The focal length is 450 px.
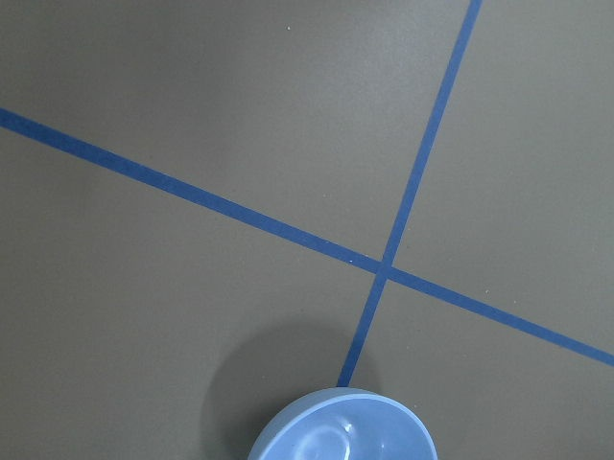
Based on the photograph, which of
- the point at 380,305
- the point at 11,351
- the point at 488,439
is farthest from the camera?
the point at 488,439

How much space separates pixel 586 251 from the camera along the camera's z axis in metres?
0.41

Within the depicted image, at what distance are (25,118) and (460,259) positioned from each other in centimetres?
31.7

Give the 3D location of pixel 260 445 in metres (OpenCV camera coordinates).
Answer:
(-0.029, 0.131, 0.274)

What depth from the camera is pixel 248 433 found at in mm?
312

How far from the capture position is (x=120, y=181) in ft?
0.90

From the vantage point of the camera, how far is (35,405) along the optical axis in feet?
0.88

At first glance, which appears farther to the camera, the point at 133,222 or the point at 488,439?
the point at 488,439

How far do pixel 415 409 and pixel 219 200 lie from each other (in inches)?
8.95

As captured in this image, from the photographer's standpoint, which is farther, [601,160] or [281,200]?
[601,160]

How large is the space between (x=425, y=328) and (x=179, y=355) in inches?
7.41

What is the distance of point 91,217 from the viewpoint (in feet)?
0.89

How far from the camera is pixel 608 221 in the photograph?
1.354 feet

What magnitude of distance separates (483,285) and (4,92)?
0.36 metres

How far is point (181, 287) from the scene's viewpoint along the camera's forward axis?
0.29 meters

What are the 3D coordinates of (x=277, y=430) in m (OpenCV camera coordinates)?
(-0.018, 0.120, 0.269)

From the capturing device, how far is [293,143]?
308 millimetres

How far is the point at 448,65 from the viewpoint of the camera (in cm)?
34.4

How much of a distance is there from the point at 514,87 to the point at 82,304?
36.1 centimetres

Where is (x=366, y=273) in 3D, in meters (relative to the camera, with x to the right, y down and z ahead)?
(0.045, 0.031, 0.334)

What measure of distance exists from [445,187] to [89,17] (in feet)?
0.89

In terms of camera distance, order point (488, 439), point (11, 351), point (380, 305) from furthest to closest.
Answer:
point (488, 439), point (380, 305), point (11, 351)

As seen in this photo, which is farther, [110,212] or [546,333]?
[546,333]
